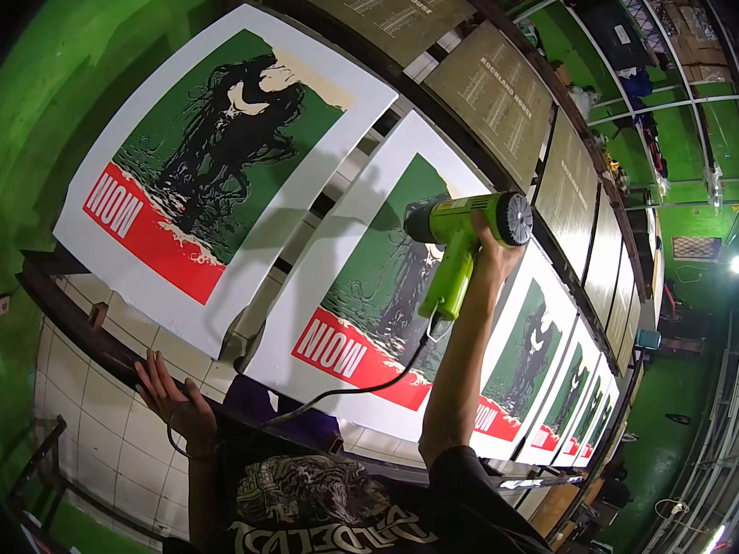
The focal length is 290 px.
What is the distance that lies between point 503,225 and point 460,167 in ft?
1.20

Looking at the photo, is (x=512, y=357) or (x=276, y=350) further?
(x=512, y=357)

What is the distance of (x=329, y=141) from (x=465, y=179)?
13.11 inches

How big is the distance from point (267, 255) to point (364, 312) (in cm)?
20.6

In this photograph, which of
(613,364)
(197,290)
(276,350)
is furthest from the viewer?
(613,364)

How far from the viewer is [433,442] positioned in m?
0.37

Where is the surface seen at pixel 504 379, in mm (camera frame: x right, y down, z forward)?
(391, 296, 722)

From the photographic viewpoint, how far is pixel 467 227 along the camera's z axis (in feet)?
1.17

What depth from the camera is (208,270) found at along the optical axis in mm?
409

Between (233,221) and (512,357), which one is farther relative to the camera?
(512,357)

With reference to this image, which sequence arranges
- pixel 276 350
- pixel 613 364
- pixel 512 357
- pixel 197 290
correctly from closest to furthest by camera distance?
pixel 197 290
pixel 276 350
pixel 512 357
pixel 613 364

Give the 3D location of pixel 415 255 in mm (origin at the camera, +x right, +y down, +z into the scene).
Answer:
(92, -44, 566)

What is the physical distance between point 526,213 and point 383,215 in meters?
0.28

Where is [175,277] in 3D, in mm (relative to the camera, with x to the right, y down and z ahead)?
(-314, -2, 384)

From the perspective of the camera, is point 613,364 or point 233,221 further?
point 613,364

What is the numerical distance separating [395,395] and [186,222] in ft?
1.73

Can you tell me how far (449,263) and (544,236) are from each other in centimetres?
72.8

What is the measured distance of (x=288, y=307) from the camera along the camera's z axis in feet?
1.55

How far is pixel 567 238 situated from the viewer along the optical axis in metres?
0.85

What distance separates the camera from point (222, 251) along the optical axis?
0.42 m

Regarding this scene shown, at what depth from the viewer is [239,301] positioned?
0.43 meters

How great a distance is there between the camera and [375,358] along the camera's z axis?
543mm

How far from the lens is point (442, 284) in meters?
0.33
